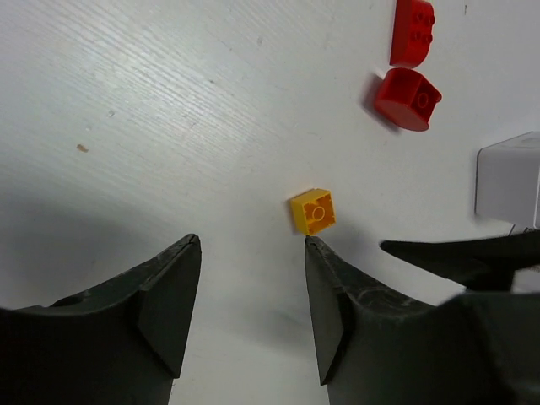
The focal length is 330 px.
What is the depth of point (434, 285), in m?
0.439
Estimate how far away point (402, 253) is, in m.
0.274
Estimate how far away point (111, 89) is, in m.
0.216
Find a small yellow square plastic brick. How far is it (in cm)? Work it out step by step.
Pixel: (312, 207)
Edge pixels: (309, 192), (317, 231)
Size in the image = √((317 - 309)² + (231 - 192)²) = 40 px
Actual size ≈ 3.6 cm
Depth = focal length × actual size / size in the image = 330 × 3.6 / 40 = 29.7 cm
